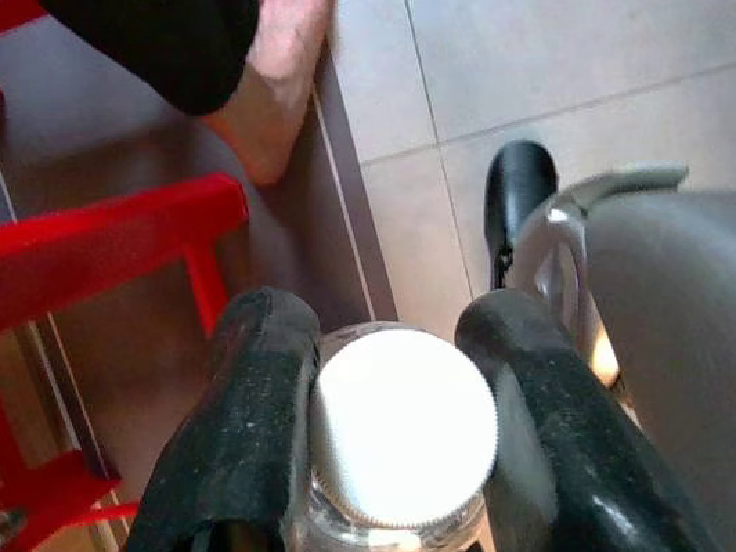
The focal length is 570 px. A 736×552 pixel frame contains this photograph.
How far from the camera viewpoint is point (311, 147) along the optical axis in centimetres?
63.7

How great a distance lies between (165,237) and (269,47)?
0.224 m

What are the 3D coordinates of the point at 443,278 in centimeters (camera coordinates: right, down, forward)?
(8.8, 0.3, 64.7)

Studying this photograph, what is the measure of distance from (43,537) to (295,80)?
608mm

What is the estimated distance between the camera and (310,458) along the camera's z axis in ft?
0.250

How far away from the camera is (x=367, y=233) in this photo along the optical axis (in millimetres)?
648

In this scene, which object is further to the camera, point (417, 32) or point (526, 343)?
point (417, 32)

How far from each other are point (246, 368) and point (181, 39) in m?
0.363

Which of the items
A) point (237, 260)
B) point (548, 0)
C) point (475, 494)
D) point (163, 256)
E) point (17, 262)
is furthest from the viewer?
point (237, 260)

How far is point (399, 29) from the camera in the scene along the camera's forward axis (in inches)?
23.52

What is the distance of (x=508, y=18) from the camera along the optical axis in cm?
57.9

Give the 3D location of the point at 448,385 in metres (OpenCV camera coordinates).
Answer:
(0.011, 0.015, 0.077)

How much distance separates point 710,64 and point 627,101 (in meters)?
0.082

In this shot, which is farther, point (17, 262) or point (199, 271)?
point (199, 271)

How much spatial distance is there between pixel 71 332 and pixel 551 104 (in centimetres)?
64.1

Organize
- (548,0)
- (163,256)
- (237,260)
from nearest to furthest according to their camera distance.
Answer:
(163,256)
(548,0)
(237,260)

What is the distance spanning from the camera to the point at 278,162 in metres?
0.615

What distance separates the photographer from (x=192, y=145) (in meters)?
0.645

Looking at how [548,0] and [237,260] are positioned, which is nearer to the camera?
[548,0]

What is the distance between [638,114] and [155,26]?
0.473 metres

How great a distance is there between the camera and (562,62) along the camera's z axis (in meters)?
0.581

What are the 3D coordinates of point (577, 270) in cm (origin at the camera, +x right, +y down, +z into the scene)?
(9.2, -0.3, 24.6)

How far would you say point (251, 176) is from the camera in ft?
2.068
